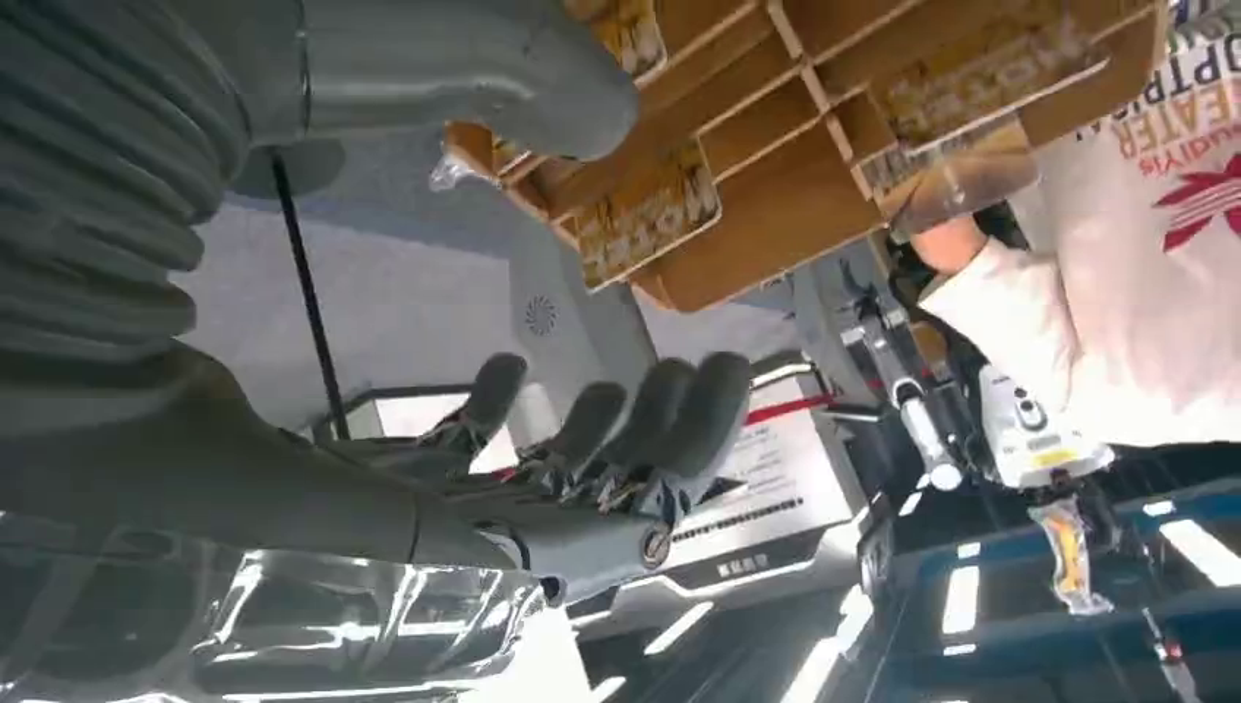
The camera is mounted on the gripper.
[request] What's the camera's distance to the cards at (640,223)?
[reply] 22.0 centimeters
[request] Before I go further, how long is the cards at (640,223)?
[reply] 5.4 centimeters
